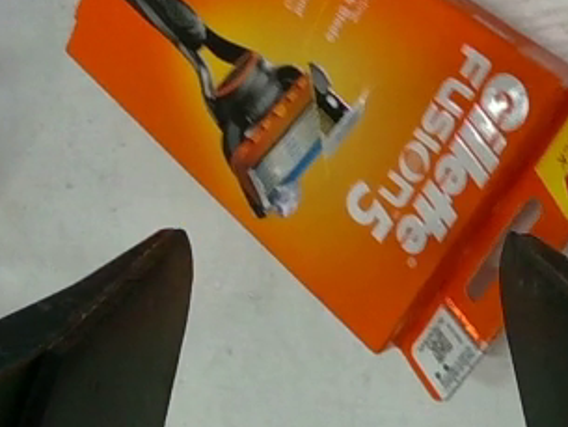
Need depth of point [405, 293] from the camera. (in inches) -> 8.5
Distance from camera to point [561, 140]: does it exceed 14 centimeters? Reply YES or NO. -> YES
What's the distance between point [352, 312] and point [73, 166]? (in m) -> 0.171
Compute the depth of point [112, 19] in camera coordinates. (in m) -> 0.274
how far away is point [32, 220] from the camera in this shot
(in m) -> 0.366
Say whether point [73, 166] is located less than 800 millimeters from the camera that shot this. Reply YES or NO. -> YES
